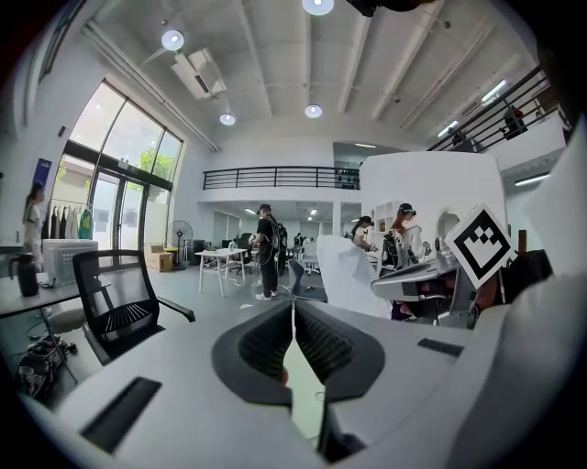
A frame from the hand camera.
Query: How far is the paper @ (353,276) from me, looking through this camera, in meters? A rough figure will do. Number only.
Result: 0.2
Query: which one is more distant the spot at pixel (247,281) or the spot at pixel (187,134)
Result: spot at pixel (187,134)
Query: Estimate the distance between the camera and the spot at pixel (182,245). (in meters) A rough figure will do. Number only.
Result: 3.8
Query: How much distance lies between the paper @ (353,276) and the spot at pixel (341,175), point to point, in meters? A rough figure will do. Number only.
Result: 5.6
